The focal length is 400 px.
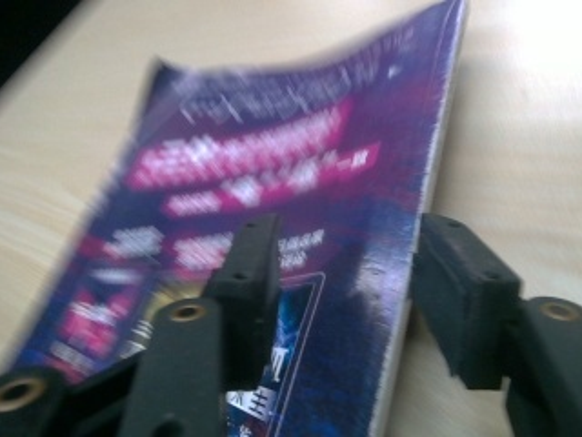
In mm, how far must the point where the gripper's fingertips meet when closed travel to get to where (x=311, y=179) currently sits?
49

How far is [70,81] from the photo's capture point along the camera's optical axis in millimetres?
374

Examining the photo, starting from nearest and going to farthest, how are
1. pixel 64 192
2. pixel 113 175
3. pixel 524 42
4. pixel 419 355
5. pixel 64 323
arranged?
pixel 419 355, pixel 524 42, pixel 64 323, pixel 113 175, pixel 64 192

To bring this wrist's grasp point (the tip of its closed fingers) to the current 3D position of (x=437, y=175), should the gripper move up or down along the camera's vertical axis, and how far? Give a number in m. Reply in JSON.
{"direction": "up", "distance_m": 0.022}

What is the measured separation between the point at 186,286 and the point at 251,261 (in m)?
0.083

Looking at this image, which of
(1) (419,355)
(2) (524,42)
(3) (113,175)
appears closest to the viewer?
(1) (419,355)

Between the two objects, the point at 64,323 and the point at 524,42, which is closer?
the point at 524,42

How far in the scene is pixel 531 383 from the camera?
0.198ft

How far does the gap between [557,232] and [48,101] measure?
41.4 centimetres

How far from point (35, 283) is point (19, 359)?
0.057 meters

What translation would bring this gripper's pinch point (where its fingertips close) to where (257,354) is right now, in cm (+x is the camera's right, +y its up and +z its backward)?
(-2.1, -1.9, 3.6)

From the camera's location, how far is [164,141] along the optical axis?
0.223 metres

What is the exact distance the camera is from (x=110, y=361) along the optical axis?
151mm

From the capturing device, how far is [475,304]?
6.8cm

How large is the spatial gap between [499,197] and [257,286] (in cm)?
9.3

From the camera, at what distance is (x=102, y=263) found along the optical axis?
0.191 metres

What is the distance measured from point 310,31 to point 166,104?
97 mm

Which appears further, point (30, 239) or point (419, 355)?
point (30, 239)

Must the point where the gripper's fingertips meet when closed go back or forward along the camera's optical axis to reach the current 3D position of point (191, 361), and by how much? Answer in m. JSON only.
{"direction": "back", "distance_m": 0.053}

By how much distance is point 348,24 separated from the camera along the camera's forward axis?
218mm

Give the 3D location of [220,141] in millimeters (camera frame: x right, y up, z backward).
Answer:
(-34, 39, -199)

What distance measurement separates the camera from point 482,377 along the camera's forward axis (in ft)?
0.233

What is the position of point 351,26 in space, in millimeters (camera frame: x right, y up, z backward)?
(34, 106, -216)

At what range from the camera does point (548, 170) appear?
0.403 feet

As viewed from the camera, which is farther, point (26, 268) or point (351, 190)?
point (26, 268)

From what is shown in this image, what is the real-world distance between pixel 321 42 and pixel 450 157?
4.60 inches

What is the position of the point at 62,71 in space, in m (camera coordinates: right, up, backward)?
(-0.222, 0.143, -0.396)
